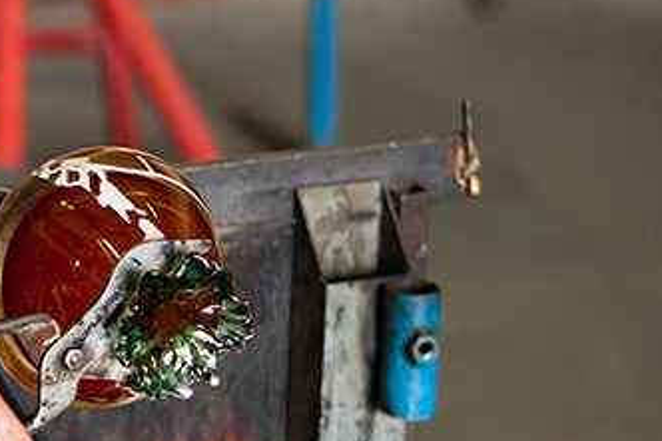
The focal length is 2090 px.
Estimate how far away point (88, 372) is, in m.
0.989
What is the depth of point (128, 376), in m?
0.987
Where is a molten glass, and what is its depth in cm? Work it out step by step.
Position in the image: (82, 258)
Endpoints: (12, 192), (216, 356)
Size in the image = √((216 - 12)² + (356 - 192)²) = 262 px
Actual size ≈ 12.5 cm
Distance from the camera = focal length · actual size / size in the image = 2090 · 12.5 / 262 = 99.7 cm
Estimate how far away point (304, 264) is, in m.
1.232
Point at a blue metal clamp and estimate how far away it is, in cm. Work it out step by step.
Position in the image: (411, 350)
Endpoints: (409, 422), (413, 284)
Size in the image = √((413 - 409)² + (422 - 284)²) = 138 px
Actual size ≈ 8.0 cm
Distance from the camera = focal length · actual size / size in the image = 2090 · 8.0 / 138 = 121.2 cm
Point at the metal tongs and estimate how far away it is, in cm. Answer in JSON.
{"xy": [50, 372], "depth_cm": 97.5}
